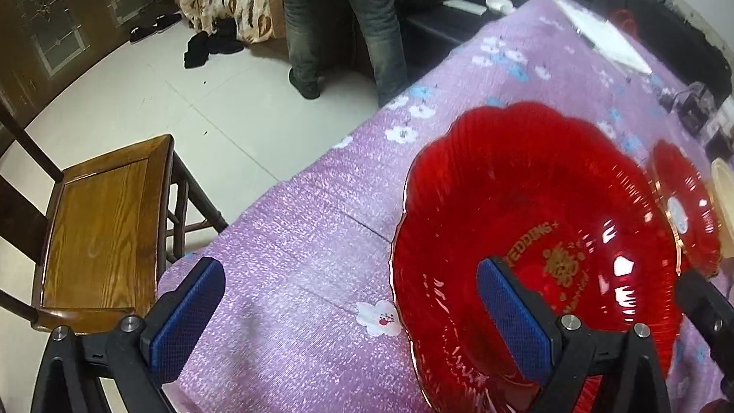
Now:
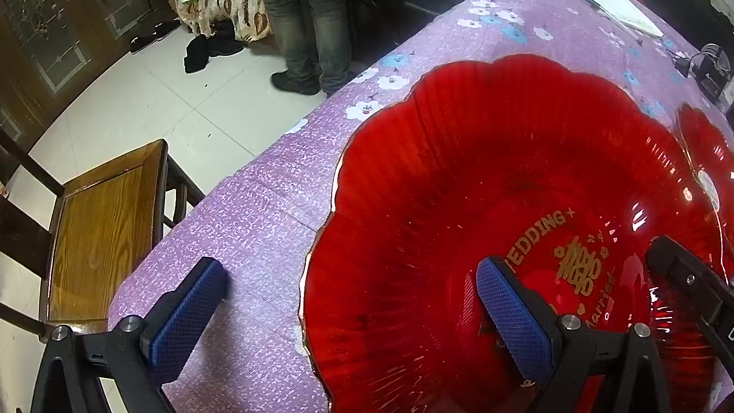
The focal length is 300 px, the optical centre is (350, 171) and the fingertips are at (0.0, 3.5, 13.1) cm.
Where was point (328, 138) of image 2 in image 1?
[373, 155]
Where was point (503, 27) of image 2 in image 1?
[509, 66]
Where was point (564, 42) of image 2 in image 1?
[559, 81]
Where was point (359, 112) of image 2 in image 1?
[397, 135]
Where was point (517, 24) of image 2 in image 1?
[521, 63]
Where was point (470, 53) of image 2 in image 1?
[483, 90]
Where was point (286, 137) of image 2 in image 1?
[335, 151]
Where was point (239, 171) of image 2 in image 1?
[296, 177]
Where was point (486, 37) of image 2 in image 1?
[496, 75]
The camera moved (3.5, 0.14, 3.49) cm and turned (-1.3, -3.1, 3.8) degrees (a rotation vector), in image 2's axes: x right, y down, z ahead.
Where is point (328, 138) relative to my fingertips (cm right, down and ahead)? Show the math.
Match in image 1: (373, 155)
Lens distortion: small
Without the rotation = (373, 155) rotated by (1.3, 3.1, -3.8) degrees = (388, 146)
Parallax in x = 388 − 328 = 60 px
Pixels from centre = 388 − 350 = 38 px
Depth = (focal length × move right − pixels from centre × move ahead) ÷ parallax = (300 × 3.5 − 38 × 3.49) ÷ 60 = (1050 − 132.62) ÷ 60 = 917.38 ÷ 60 = 15.3 cm
Right of the camera = (x − centre x) × depth ÷ focal length = (328 − 350) × 15.3 ÷ 300 = -1.1 cm
Down from the camera = (y − centre y) × depth ÷ focal length = (138 − 171) × 15.3 ÷ 300 = -1.7 cm
Offset = (right, down, depth) − fingertips = (-1.1, -1.7, 15.3) − (0.0, 3.5, 13.1) = (-1.1, -5.2, 2.2) cm
Between the fingers? no
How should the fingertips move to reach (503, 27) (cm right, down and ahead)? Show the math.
Match in image 1: (509, 66)
Lens distortion: large, but it mostly cancels out here
Without the rotation = (509, 66) rotated by (1.3, 3.1, -3.8) degrees = (524, 44)
Parallax in x = 524 − 503 = 21 px
Pixels from centre = 524 − 350 = 174 px
Depth = (focal length × move right − pixels from centre × move ahead) ÷ parallax = (300 × 3.5 − 174 × 3.49) ÷ 21 = (1050 − 607.26) ÷ 21 = 442.74 ÷ 21 = 21.1 cm
Right of the camera ≈ 13.1 cm
Down from the camera ≈ -12.3 cm
Offset = (right, down, depth) − fingertips = (13.1, -12.3, 21.1) − (0.0, 3.5, 13.1) = (13.1, -15.8, 8.0) cm
Between the fingers? no
